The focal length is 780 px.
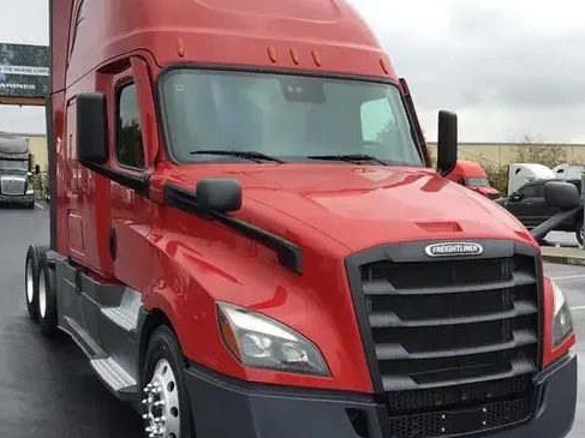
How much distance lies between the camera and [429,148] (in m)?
5.97

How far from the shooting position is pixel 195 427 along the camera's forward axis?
3859mm

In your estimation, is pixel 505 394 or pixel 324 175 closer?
pixel 505 394

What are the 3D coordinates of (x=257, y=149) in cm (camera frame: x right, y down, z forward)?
(-22, -44, 493)

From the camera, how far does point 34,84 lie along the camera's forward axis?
159 feet

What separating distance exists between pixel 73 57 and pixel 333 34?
2816 mm

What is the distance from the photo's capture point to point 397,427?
3622 millimetres

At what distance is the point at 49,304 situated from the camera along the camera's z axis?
8.40 meters

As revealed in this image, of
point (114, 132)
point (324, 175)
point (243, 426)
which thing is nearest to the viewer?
point (243, 426)

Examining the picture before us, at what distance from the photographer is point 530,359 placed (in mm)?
3989

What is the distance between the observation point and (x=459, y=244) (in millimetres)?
3773

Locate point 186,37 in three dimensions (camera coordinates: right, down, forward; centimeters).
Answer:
(-70, -121, 522)

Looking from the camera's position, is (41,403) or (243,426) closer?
(243,426)

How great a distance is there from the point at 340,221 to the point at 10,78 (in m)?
48.0

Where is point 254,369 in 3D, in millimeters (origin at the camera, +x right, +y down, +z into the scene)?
(-175, 684, 3529)

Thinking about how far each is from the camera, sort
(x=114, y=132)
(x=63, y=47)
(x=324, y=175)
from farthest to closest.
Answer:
(x=63, y=47) > (x=114, y=132) > (x=324, y=175)

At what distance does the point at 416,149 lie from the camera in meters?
5.53

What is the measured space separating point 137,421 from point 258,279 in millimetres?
2246

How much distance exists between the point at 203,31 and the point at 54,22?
11.7 ft

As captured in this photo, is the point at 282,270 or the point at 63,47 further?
the point at 63,47

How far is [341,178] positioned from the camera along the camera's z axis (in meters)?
4.63

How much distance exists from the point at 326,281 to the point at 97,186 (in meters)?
3.12

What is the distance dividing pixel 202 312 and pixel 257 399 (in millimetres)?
541
